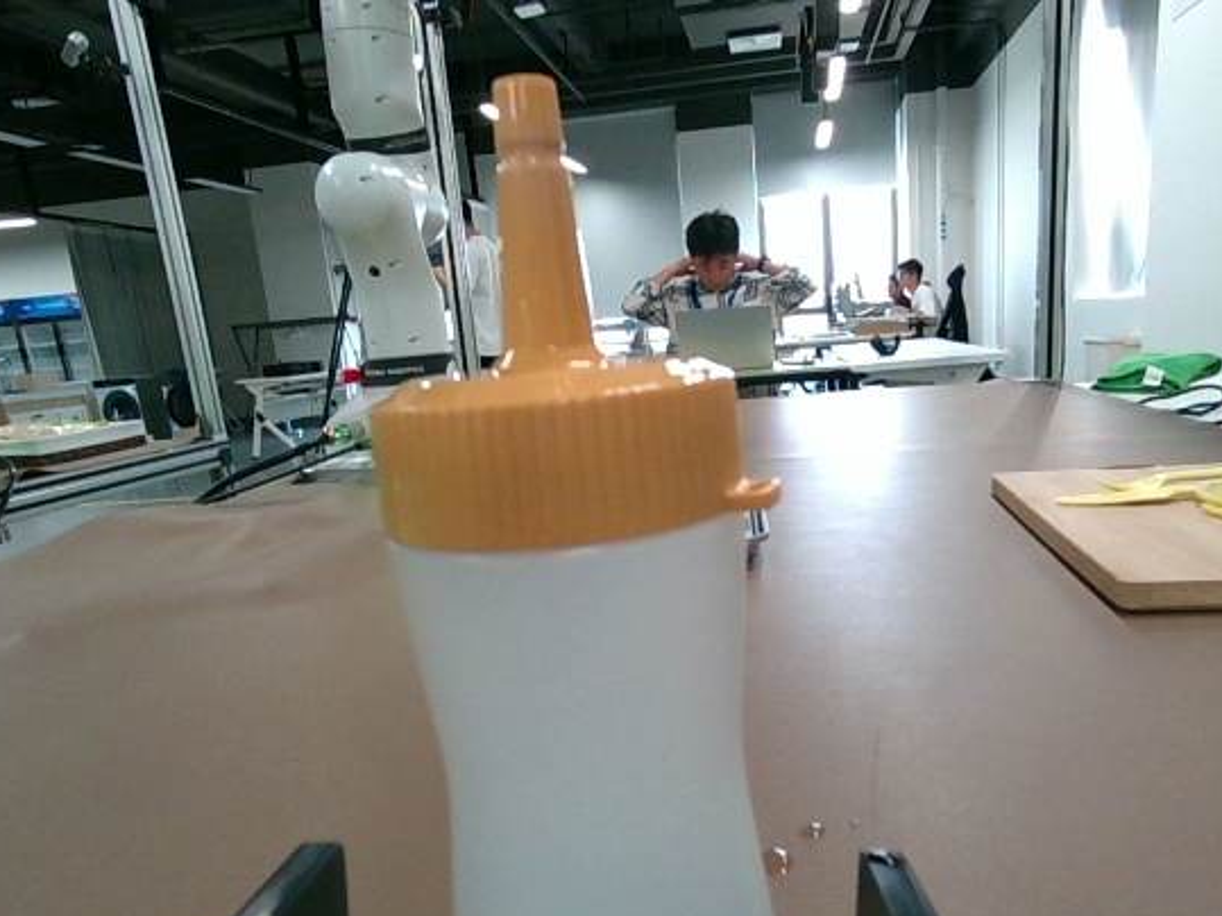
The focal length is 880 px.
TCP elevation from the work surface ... 67 mm
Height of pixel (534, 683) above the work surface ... 121 mm
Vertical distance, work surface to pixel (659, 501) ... 143 mm
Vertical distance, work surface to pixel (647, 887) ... 91 mm
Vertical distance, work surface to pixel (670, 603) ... 130 mm
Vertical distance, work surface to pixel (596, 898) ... 90 mm
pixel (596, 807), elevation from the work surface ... 103 mm
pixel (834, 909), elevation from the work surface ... 0 mm
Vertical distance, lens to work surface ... 164 mm
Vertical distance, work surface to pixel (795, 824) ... 0 mm
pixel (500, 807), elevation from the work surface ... 102 mm
